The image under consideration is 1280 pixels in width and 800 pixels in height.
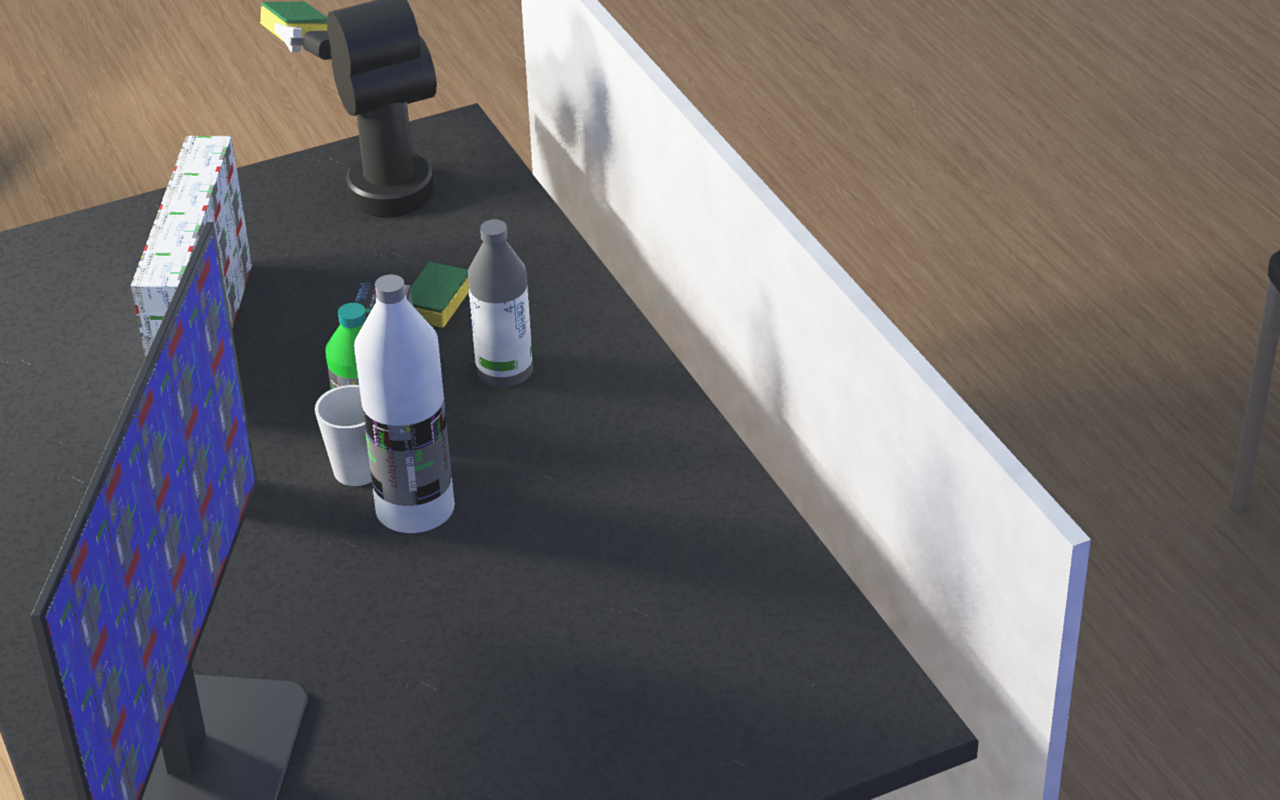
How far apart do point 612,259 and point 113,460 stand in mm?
1288

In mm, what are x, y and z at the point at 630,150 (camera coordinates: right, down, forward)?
(-12, -317, 3080)

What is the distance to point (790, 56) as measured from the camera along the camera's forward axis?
15.267ft

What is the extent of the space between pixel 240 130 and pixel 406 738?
7.495ft

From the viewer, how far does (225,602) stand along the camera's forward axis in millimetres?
2599

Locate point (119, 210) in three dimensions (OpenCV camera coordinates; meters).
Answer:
(-0.682, -0.248, 3.173)

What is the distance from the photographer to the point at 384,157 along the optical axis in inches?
122.43

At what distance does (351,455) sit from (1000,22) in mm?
2408

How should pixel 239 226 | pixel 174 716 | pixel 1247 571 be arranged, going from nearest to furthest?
pixel 174 716
pixel 239 226
pixel 1247 571

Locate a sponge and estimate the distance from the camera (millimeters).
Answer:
(292, 16), 3343 millimeters

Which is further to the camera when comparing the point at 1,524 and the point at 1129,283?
the point at 1129,283

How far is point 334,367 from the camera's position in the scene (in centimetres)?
272.6

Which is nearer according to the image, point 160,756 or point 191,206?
point 160,756

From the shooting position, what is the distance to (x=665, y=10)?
15.743ft

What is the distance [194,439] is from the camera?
2306 mm

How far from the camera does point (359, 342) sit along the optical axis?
8.361 feet

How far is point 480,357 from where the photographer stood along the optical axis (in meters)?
2.86

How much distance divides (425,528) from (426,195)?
63.1cm
